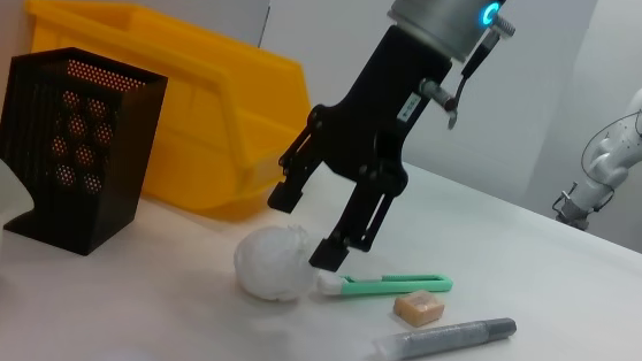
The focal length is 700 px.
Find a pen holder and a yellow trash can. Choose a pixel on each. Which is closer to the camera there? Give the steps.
Pen holder: pixel (75, 150), depth ≈ 42.5 cm
Yellow trash can: pixel (174, 121), depth ≈ 53.3 cm
Depths: 42.5 < 53.3
Closer: pen holder
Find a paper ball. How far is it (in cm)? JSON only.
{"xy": [275, 261], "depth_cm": 43.4}
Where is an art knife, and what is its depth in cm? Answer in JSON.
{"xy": [387, 283], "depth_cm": 50.8}
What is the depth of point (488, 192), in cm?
92.1
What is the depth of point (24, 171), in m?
0.429
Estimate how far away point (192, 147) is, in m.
0.533
